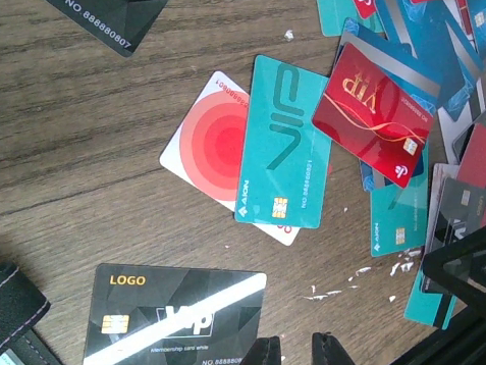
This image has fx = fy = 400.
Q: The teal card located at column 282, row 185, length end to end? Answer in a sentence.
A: From one end to the other, the teal card located at column 282, row 185 is roughly 8.5 centimeters.
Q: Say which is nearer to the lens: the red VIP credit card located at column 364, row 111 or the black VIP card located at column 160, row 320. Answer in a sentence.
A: Measured from the camera, the closer of the red VIP credit card located at column 364, row 111 and the black VIP card located at column 160, row 320 is the black VIP card.
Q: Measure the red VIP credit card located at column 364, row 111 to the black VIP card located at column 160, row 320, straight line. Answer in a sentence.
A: A straight line from the red VIP credit card located at column 364, row 111 to the black VIP card located at column 160, row 320 would be 16.3 centimeters long.
